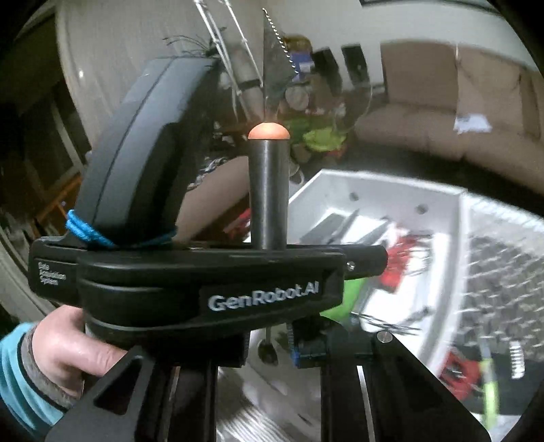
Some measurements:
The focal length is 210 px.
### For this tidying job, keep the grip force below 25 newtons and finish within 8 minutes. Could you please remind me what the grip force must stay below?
It must stay below 25 newtons.

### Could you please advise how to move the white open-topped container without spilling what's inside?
Keep it level and move slowly.

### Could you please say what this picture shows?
It shows a black handheld gripper in front of a white container of mixed items, with a sofa behind.

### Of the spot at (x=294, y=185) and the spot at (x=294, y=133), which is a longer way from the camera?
the spot at (x=294, y=133)

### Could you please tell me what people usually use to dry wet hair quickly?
A hair dryer.

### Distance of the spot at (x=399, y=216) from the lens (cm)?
roughly 35.2 centimetres

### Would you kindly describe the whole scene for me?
A hand holds a black gripper device in the foreground, in front of a white open container with assorted items inside. More small objects lie on the surface to the right. A brownish sofa and some blurry clutter are in the background.

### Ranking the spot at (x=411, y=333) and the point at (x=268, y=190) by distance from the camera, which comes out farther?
the spot at (x=411, y=333)

